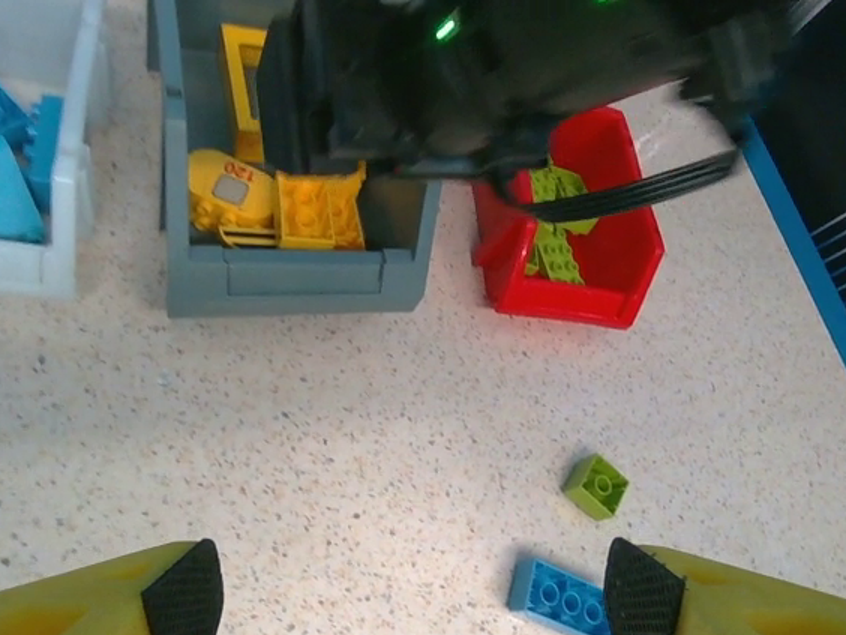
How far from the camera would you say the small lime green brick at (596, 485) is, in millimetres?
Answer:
393mm
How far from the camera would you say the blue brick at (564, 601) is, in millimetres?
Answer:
353mm
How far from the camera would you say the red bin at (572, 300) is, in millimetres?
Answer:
430mm
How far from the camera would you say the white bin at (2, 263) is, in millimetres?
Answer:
292mm
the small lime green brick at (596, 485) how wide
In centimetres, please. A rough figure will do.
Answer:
4cm
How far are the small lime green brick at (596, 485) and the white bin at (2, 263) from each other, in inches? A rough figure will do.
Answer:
15in
